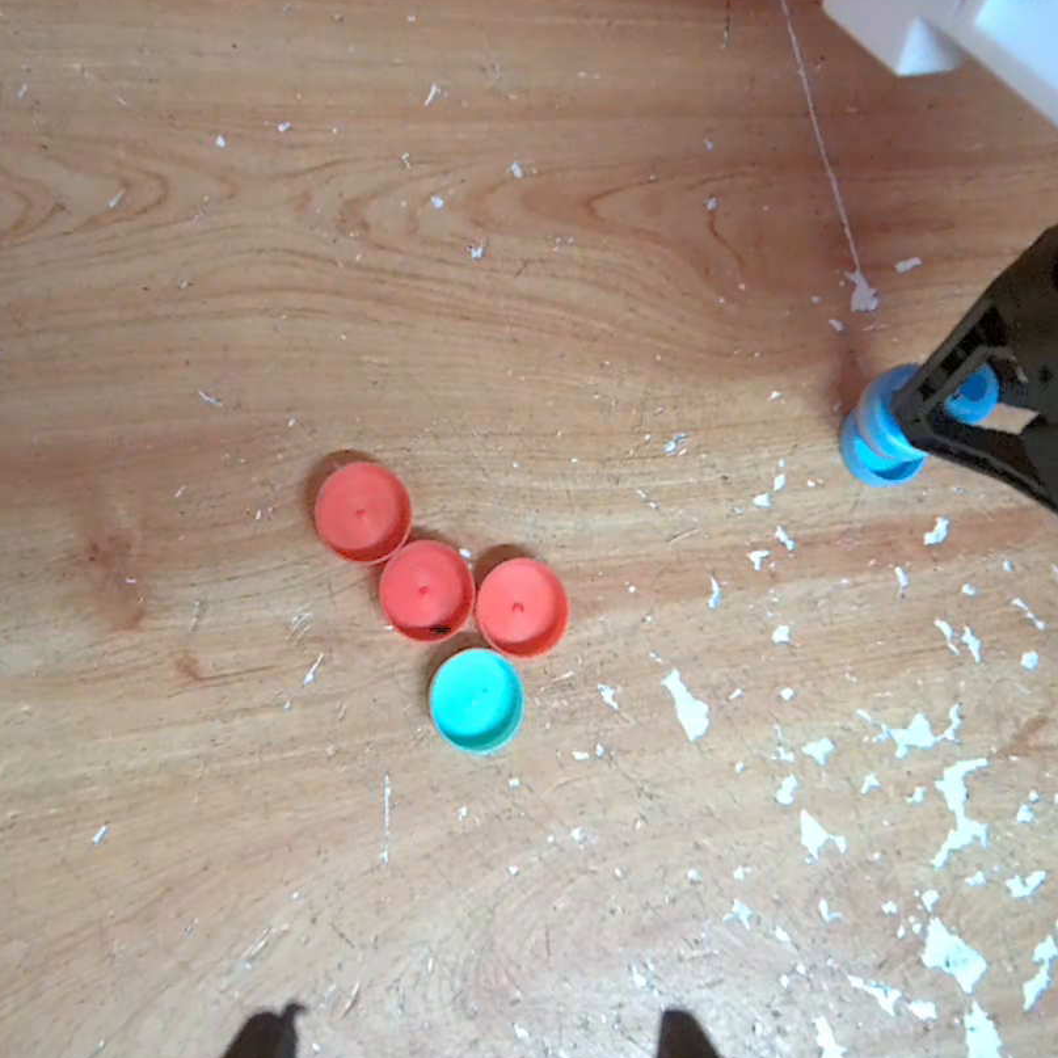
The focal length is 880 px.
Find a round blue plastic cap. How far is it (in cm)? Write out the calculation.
Pixel: (472, 699)
Endpoints: (441, 664), (513, 736)
Size in the image = sqrt((513 - 441)^2 + (736 - 664)^2) = 102 px
Real size ≈ 2.7 cm
Depth = focal length * real size / size in the image = 880 * 2.7 / 102 = 23.3 cm
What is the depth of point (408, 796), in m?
0.24
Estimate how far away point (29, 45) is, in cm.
24.6
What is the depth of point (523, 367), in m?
0.26
